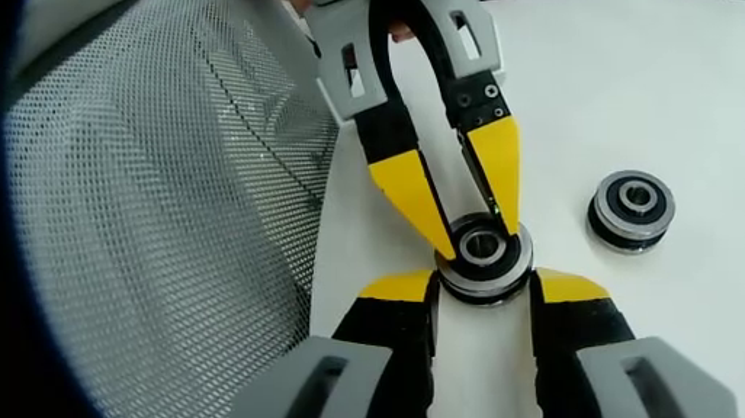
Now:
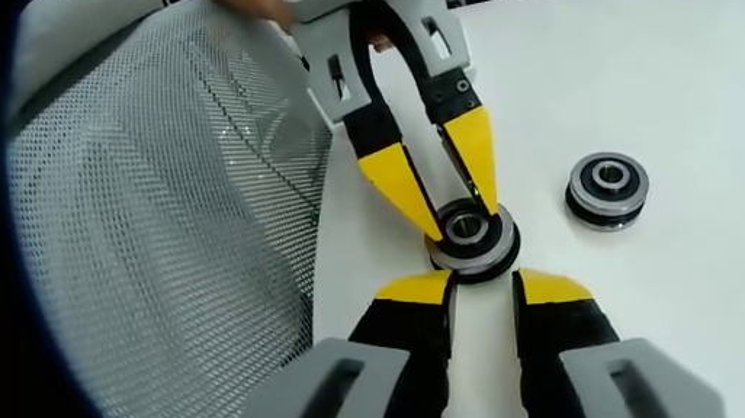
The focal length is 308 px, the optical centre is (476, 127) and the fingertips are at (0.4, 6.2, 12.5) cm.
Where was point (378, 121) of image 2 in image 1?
[394, 126]
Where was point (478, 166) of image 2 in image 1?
[501, 182]
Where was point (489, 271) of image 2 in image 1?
[504, 294]
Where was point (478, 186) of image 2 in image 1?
[499, 203]
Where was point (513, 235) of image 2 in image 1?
[530, 256]
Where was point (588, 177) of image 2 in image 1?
[614, 196]
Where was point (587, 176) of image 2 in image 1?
[613, 195]
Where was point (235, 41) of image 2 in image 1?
[244, 19]
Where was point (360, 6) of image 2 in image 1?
out of view
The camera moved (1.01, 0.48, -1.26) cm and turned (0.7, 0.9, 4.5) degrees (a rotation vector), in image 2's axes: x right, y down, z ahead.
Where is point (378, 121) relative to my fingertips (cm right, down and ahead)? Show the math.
Same point in image 1: (394, 126)
Lens distortion: too large to triangulate
Depth: about 13.0 cm
Right of the camera: about -4.3 cm
Down from the camera: about -0.3 cm
Offset = (right, down, depth) - fingertips = (-4.3, -0.3, 13.0) - (0.4, 6.2, 12.5) = (-4.7, -6.5, 0.5) cm
Would closing now pinch that exact spot? no
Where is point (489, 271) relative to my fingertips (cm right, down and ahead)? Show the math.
Same point in image 1: (504, 294)
Lens distortion: too large to triangulate
Depth: about 12.3 cm
Right of the camera: about 0.5 cm
Down from the camera: about 6.3 cm
Offset = (right, down, depth) - fingertips = (0.5, 6.3, 12.3) - (0.4, 6.2, 12.5) = (0.1, 0.1, -0.2) cm
Would closing now pinch that exact spot? yes
